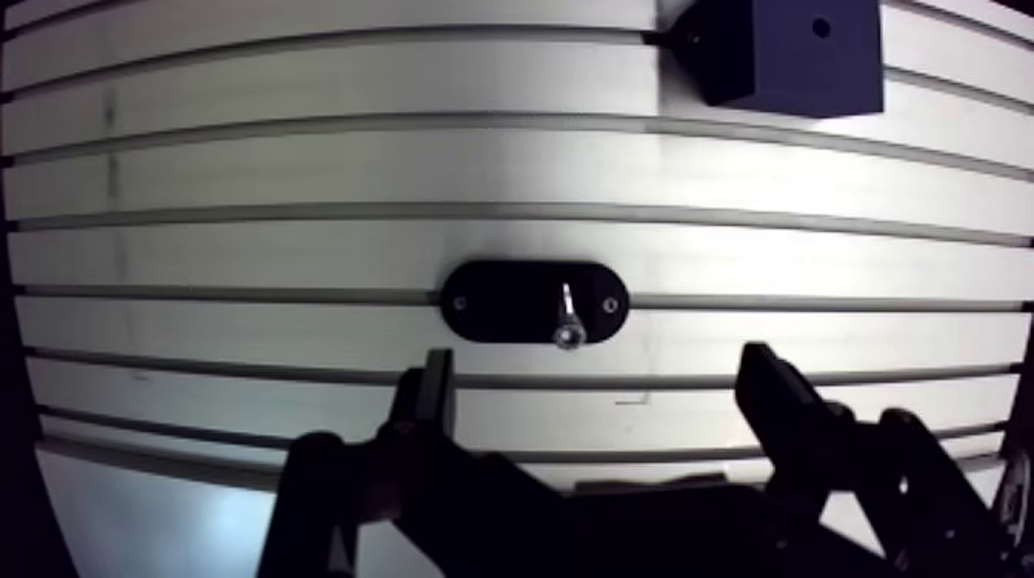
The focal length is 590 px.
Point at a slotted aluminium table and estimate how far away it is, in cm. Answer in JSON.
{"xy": [231, 185], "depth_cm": 32.6}
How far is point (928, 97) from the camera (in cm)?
29.1
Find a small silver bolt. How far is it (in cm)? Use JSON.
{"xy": [567, 315], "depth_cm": 28.9}
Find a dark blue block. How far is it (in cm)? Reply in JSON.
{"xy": [791, 63], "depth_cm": 23.2}
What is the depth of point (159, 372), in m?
0.356
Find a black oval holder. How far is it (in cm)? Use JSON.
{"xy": [493, 300], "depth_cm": 32.1}
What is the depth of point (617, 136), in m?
0.311
